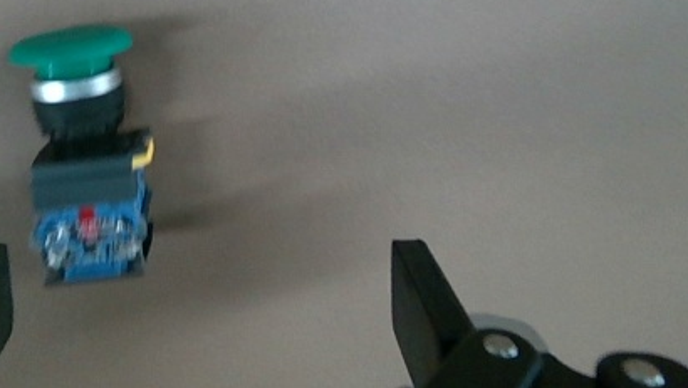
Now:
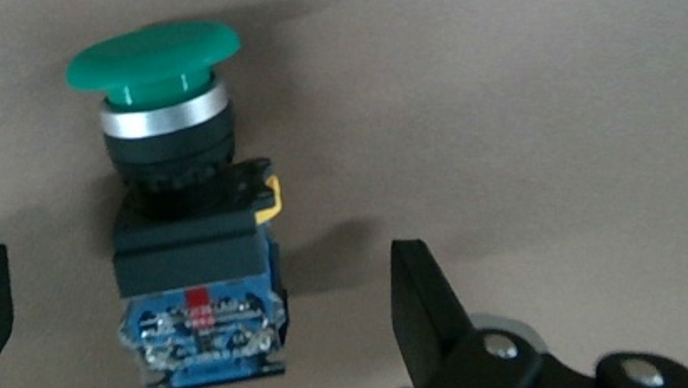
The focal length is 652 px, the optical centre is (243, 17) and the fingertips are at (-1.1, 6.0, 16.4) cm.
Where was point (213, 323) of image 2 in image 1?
[97, 236]
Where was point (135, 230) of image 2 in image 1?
[47, 165]
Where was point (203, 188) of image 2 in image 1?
[97, 140]
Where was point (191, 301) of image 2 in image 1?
[83, 218]
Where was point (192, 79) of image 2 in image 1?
[97, 64]
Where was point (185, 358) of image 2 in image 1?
[75, 260]
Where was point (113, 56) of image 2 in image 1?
[44, 43]
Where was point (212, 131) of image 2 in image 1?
[108, 101]
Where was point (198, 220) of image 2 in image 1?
[91, 160]
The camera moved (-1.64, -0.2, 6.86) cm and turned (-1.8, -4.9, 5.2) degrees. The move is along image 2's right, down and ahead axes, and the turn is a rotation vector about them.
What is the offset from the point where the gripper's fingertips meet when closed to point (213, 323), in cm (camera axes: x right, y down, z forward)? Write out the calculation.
In image 1: (97, 236)
Lens distortion: small
Corrected for the turn = (97, 236) rotated by (1.8, 4.9, -5.2) degrees = (175, 220)
Parallax in y = 220 - 323 = -103 px
Pixels from centre = 220 - 17 = 203 px
Depth = (focal length · move down - pixels from centre · move ahead) / parallax = (652 · (-0.2) - 203 · 6.86) / (-103) = (-130.4 - 1392.58) / (-103) = -1522.98 / (-103) = 14.8 cm
Right of the camera = (x - centre x) · depth / focal length = (213 - 243) · 14.8 / 652 = -0.7 cm
Down from the camera = (y - centre y) · depth / focal length = (323 - 17) · 14.8 / 652 = 6.9 cm
Offset = (right, down, depth) - fingertips = (-0.7, 6.9, 14.8) - (-1.1, 6.0, 16.4) = (0.4, 0.9, -1.6) cm
Would closing now pinch that exact spot? yes
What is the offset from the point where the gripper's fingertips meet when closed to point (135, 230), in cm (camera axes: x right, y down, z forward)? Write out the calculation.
In image 1: (47, 165)
Lens distortion: small
Corrected for the turn = (47, 165) rotated by (1.8, 4.9, -5.2) degrees = (120, 155)
Parallax in y = 155 - 230 = -75 px
Pixels from centre = 155 - 17 = 138 px
Depth = (focal length · move down - pixels from centre · move ahead) / parallax = (652 · (-0.2) - 138 · 6.86) / (-75) = (-130.4 - 946.68) / (-75) = -1077.08 / (-75) = 14.4 cm
Right of the camera = (x - centre x) · depth / focal length = (135 - 243) · 14.4 / 652 = -2.4 cm
Down from the camera = (y - centre y) · depth / focal length = (230 - 17) · 14.4 / 652 = 4.7 cm
Offset = (right, down, depth) - fingertips = (-2.4, 4.7, 14.4) - (-1.1, 6.0, 16.4) = (-1.3, -1.3, -2.0) cm
Would closing now pinch that exact spot? maybe
